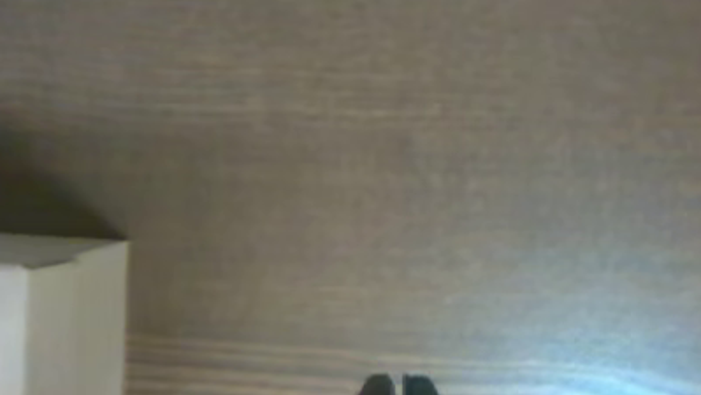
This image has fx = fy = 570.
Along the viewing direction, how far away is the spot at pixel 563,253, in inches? Relative to the camera, the spot at pixel 563,253 sits at a depth of 13.7 inches.
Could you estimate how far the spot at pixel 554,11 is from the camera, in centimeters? Seen from the camera, the spot at pixel 554,11 lies at a depth of 34.2 centimeters.
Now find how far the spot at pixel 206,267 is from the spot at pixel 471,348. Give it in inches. In the real scene, the spot at pixel 471,348 and the spot at pixel 206,267 are separated by 6.8 inches, point to point.
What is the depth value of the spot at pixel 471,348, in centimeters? The distance between the lens and the spot at pixel 471,348 is 35.4 centimeters.
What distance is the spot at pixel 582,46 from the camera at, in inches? From where the picture was taken, the spot at pixel 582,46 is about 13.5 inches away.
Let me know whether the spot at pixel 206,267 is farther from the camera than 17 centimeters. yes
